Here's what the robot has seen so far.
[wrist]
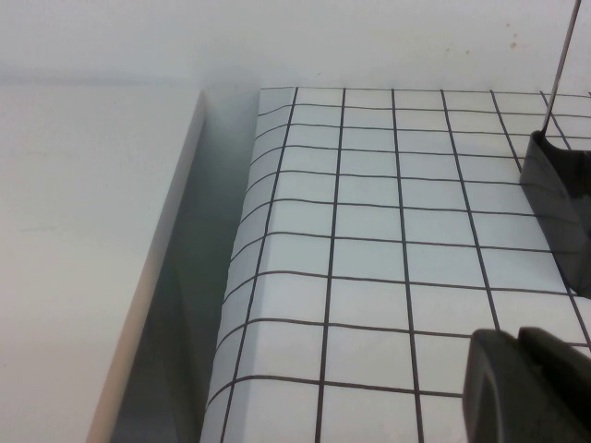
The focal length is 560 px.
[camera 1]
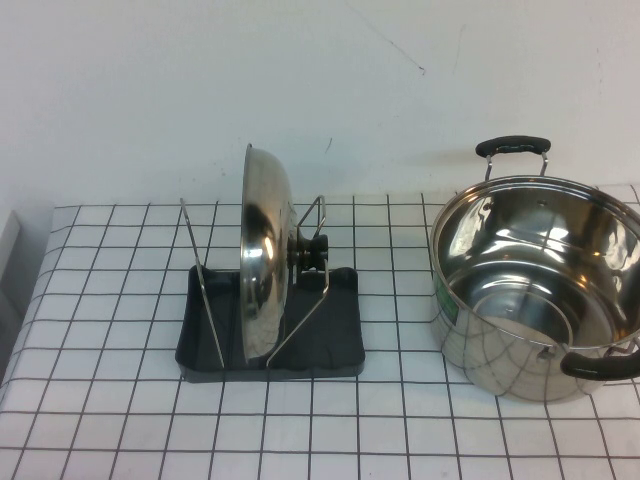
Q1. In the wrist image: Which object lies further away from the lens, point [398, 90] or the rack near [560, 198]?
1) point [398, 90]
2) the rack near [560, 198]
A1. 1) point [398, 90]

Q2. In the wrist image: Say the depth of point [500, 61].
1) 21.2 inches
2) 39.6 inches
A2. 1) 21.2 inches

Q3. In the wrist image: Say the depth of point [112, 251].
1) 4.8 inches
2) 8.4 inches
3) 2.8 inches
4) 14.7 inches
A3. 4) 14.7 inches

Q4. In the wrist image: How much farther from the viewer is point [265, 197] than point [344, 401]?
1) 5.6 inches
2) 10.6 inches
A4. 1) 5.6 inches

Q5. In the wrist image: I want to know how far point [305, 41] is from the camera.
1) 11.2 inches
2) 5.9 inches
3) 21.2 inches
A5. 3) 21.2 inches

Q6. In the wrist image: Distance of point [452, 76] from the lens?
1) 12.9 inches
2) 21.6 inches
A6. 2) 21.6 inches

